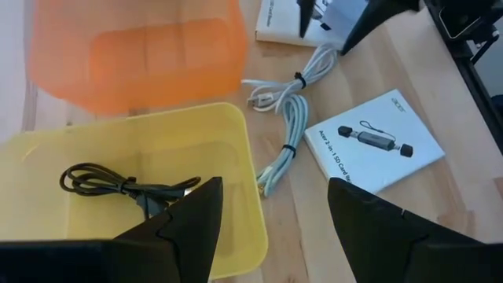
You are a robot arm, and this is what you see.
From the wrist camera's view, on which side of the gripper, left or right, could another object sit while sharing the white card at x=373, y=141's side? Right
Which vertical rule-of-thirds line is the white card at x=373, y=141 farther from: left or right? Left
